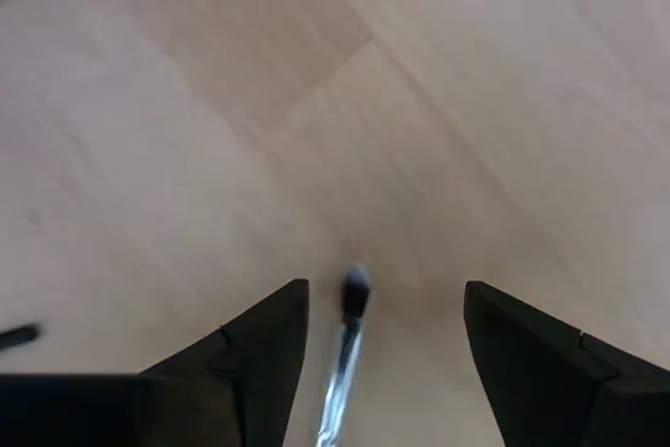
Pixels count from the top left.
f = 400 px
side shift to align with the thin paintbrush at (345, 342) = Left: 0.01 metres.
